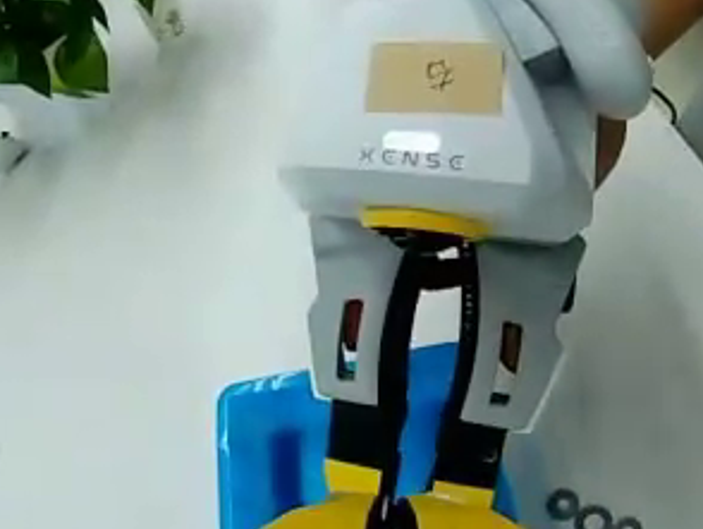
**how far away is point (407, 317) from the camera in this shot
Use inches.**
6.5 inches

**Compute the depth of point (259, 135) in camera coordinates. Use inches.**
17.6 inches

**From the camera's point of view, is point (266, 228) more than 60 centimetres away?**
no

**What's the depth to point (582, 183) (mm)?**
101 millimetres

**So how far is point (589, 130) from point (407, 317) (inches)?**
3.3 inches

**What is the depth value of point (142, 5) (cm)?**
50.3 centimetres

